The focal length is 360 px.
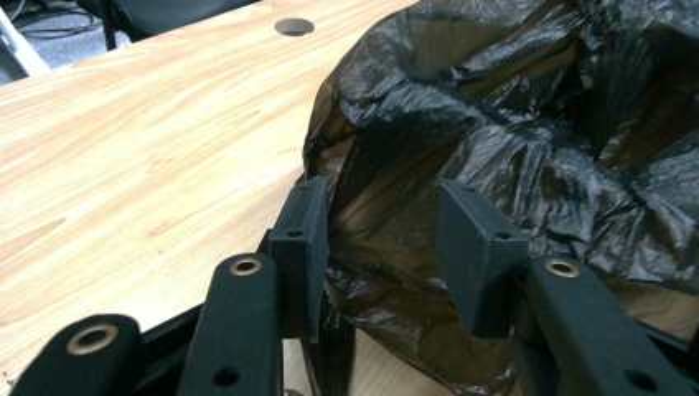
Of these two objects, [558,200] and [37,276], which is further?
[37,276]

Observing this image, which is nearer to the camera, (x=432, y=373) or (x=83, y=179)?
(x=432, y=373)

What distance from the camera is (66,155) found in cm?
29.0

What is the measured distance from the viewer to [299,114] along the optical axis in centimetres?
34.3

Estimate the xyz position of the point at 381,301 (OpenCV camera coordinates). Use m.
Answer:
(0.013, 0.043, 0.149)

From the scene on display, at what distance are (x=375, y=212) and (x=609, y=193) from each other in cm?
7.6

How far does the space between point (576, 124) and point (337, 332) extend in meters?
0.176

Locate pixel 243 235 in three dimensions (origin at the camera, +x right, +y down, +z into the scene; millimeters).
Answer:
(-76, 26, 255)

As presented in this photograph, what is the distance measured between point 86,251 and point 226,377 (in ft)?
0.813

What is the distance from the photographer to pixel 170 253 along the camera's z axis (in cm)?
24.2

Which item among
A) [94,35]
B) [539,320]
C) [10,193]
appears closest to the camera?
[539,320]

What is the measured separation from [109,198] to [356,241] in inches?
8.65

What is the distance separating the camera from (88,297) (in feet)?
0.718

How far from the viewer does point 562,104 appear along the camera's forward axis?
0.638 ft

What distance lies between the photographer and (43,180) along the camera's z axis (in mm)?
273

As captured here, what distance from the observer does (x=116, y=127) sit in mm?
314

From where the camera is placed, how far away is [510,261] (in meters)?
0.073
